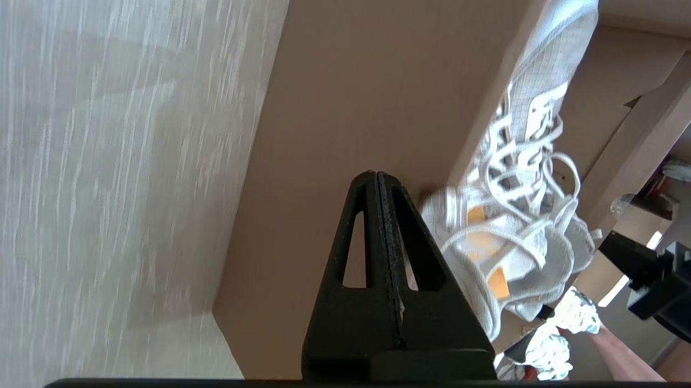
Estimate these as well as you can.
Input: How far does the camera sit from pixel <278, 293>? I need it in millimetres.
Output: 184 millimetres.
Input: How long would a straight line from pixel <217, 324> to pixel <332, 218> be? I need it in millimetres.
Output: Roughly 138 millimetres in a straight line.
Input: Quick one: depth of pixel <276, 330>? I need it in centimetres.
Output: 18 centimetres from the camera.
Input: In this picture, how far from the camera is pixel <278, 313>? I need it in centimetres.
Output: It's about 18 centimetres away.
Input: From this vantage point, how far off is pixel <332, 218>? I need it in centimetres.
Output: Its depth is about 16 centimetres.
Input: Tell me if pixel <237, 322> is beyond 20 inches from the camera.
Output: No
